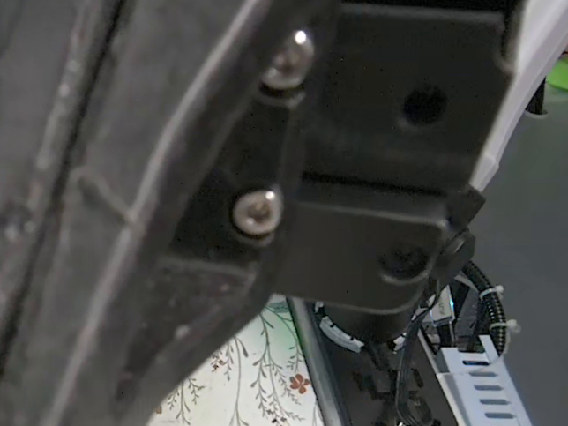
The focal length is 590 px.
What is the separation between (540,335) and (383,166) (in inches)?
17.87

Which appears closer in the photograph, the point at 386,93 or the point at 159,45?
the point at 159,45

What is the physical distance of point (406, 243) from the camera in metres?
0.116

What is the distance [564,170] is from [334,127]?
614 mm

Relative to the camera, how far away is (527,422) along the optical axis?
0.466 m

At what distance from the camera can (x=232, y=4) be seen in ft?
0.210

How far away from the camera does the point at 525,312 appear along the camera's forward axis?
21.26 inches

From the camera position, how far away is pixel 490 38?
0.105 meters

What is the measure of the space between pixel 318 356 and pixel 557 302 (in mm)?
194

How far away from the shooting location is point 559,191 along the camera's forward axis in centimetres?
65.5

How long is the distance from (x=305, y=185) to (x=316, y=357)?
0.376 meters

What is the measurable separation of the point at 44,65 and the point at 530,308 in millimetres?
535

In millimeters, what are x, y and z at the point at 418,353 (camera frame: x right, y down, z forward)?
(92, 99, 482)

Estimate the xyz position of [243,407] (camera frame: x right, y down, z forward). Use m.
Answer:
(-0.027, 0.130, 0.429)

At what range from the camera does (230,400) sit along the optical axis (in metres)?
0.431

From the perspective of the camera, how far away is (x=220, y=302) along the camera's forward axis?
0.297 feet

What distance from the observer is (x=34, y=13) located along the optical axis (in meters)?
0.061

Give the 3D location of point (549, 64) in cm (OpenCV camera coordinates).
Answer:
(12.7, -6.7, 39.0)
